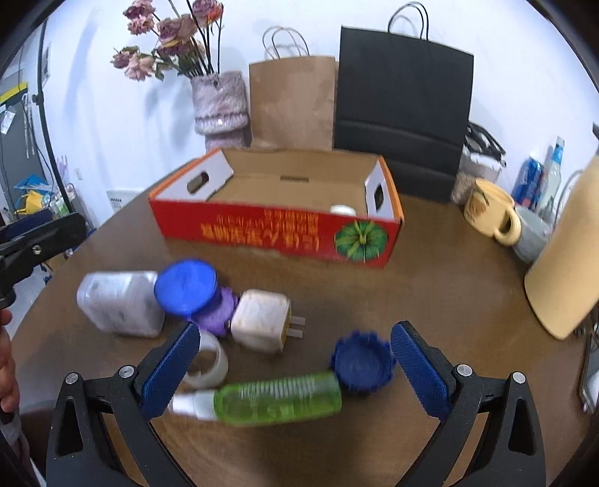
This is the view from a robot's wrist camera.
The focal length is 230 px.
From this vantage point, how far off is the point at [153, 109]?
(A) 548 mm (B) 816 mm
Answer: A
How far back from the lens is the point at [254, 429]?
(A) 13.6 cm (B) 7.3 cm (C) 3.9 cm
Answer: A
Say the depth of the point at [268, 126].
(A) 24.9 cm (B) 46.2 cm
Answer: B
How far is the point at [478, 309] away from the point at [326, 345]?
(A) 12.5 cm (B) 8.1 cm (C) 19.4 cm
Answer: C
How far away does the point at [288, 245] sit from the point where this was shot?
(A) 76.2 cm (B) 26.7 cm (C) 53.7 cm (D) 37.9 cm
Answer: B
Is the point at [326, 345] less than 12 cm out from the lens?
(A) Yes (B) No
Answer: B
